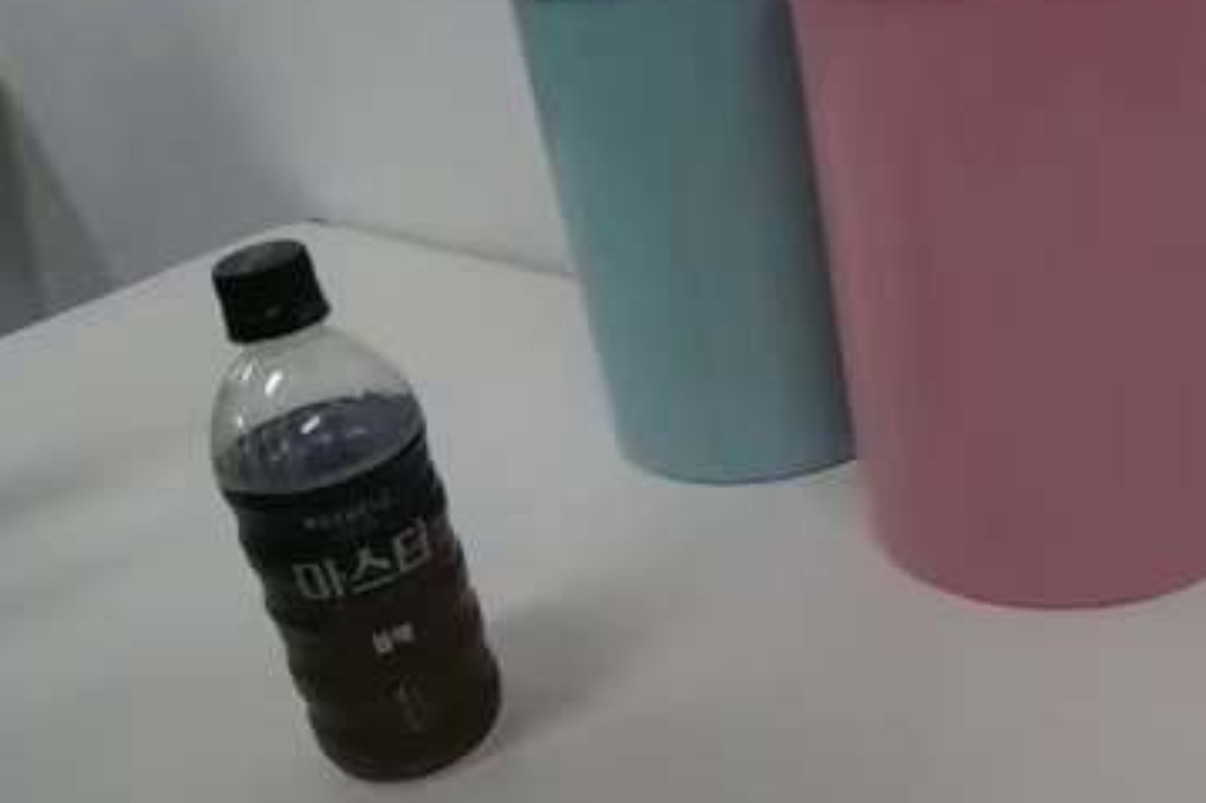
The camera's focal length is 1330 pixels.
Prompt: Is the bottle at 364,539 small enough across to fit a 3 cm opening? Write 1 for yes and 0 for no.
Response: 0

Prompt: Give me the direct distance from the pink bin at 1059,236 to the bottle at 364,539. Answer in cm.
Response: 23.3 cm.

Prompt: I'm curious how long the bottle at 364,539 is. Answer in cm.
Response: 18.6 cm.

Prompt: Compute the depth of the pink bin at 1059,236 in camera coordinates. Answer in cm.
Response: 40.4 cm.

